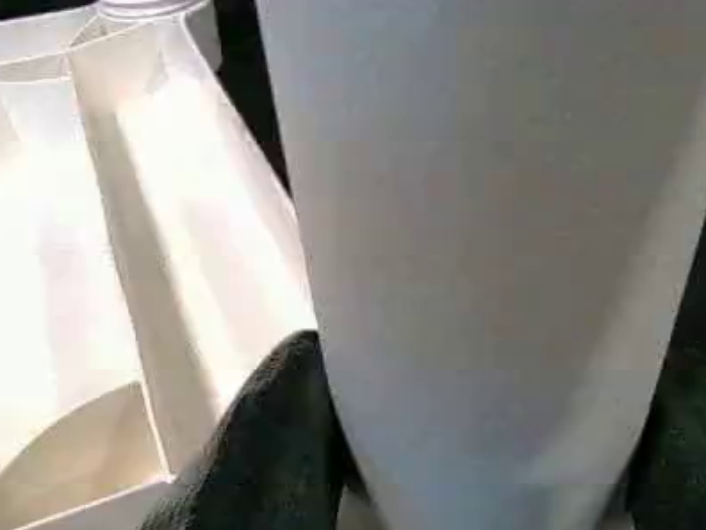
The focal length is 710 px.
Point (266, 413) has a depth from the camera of 8.0 centimeters.
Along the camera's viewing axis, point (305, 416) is 8.2 centimeters out.
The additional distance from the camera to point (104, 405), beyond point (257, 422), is 16.5 centimeters.
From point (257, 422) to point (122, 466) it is 19.1 centimeters.
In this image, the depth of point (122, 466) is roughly 24.8 centimeters.
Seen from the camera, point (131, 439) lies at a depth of 24.9 centimeters.
